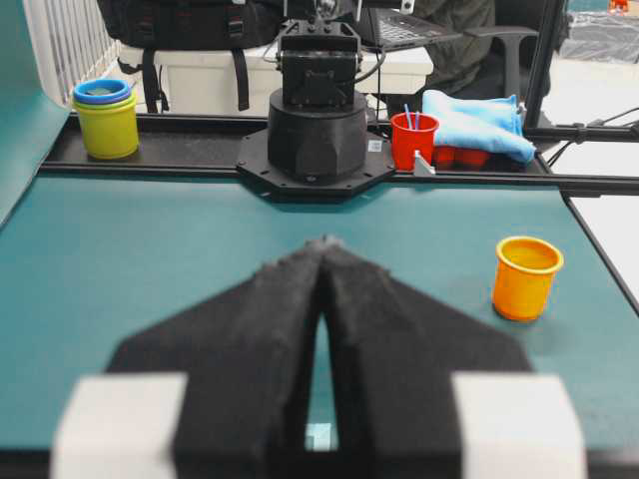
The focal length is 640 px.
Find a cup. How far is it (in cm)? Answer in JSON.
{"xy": [409, 140], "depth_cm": 81.7}
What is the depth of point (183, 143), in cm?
92.9
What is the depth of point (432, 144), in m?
0.839
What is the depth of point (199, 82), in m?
1.432
